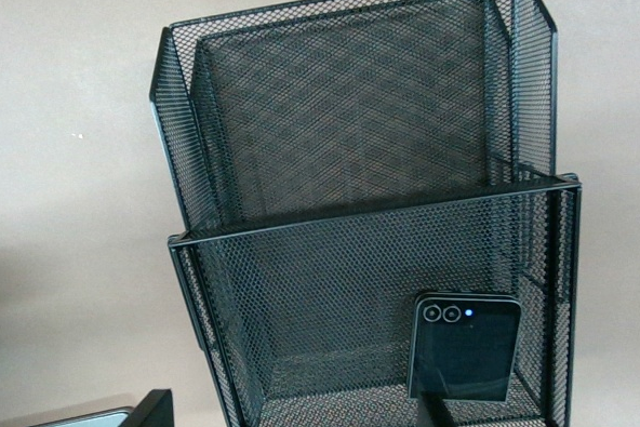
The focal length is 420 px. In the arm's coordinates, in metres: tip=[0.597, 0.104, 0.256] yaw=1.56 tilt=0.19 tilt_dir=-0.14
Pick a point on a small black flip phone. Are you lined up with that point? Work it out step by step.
Small black flip phone: pixel (465, 346)
Where the gripper would land: (319, 232)
Gap right in the image ~ 0.106 m
Gap up in the image ~ -0.046 m
Image right, in the arm's axes = (cos(yaw), sin(yaw)) = (cos(1.56), sin(1.56)) = (0.011, 1.000)
Image up, in the arm's axes = (-sin(yaw), cos(yaw)) = (-1.000, 0.011)
Move = gap right * image right + gap up * image up = 0.106 * (0.011, 1.000) + (-0.046) * (-1.000, 0.011) = (0.047, 0.105) m
Target = tip + move = (0.597, 0.104) + (0.047, 0.105) = (0.644, 0.209) m
Length of the move = sqrt(0.047**2 + 0.105**2) = 0.115 m
Lined up (within 0.02 m)? 0.115 >= 0.02, so no
